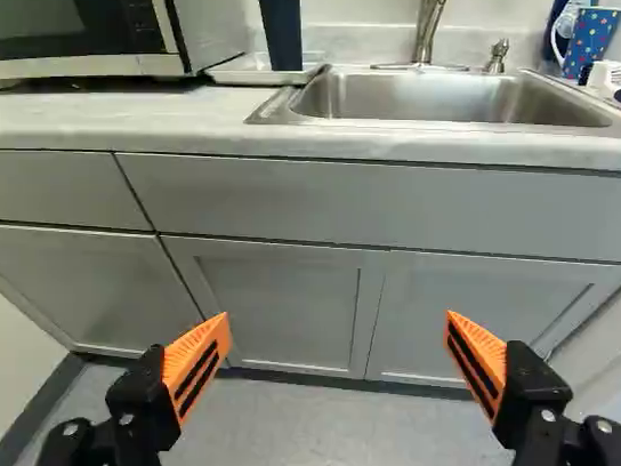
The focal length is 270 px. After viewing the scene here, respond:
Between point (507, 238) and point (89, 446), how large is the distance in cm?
53.9

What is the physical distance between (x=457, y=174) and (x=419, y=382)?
2.329 ft

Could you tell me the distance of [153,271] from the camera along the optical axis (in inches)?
25.11

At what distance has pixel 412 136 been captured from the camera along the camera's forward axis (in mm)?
375

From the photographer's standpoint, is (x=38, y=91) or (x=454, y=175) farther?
(x=38, y=91)

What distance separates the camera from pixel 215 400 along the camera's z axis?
931 millimetres

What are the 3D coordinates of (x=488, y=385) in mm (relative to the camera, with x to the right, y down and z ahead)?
(84, 72, 116)

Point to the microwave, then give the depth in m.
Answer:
(62, 25), 0.554 m

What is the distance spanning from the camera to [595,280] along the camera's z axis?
0.456 m

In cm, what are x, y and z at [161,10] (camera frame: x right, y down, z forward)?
(-24.9, -37.1, 51.0)

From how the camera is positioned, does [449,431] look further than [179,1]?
Yes

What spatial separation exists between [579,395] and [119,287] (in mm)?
1129

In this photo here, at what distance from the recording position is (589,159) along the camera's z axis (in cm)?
34.0

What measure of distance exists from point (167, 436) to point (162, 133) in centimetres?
42.1

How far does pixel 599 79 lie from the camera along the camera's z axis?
560mm

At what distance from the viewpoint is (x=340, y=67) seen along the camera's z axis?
0.800 metres

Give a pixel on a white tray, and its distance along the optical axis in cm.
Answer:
[236,75], 62.0 cm

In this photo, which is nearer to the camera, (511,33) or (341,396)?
(511,33)

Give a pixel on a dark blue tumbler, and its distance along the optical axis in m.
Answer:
[280,22], 0.600 m

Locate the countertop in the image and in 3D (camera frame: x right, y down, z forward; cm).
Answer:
(176,111), at (-22.2, -20.0, 49.7)

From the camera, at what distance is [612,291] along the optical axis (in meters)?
0.464

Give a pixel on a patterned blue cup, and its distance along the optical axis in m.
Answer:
(590, 41), 0.583 m

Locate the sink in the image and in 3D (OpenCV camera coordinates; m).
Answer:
[437,102], at (0.343, -0.350, 0.742)
